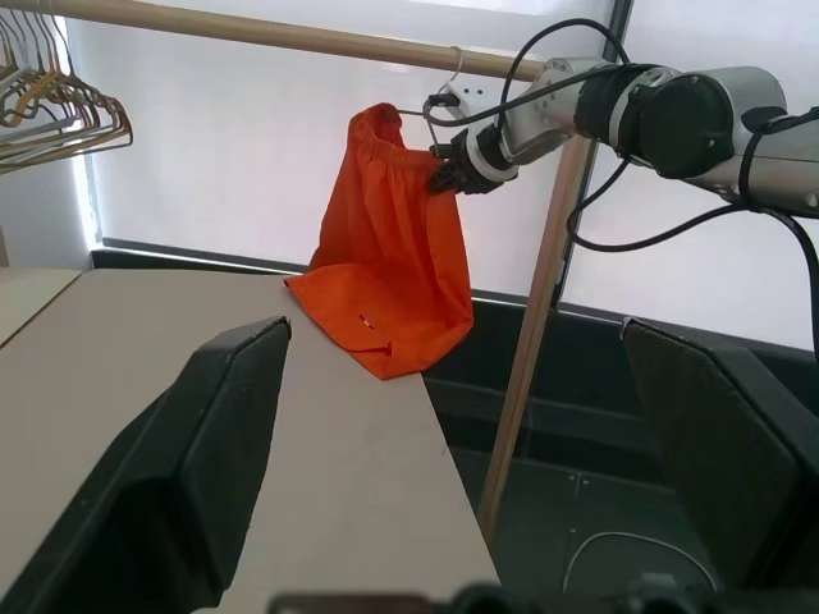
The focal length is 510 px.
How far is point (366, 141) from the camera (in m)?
0.606
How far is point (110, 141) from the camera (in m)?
0.676
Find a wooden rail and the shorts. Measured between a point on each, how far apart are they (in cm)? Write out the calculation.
Wooden rail: at (255, 32), depth ≈ 60.5 cm
Shorts: at (390, 242), depth ≈ 62.0 cm
Offset in the image plane ≈ 30.1 cm
Depth offset = 62.0 - 60.5 = 1.5 cm
Distance = sqrt(offset in the image plane^2 + depth offset^2) = sqrt(30.1^2 + 1.5^2) = 30.1 cm
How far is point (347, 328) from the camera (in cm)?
55.9
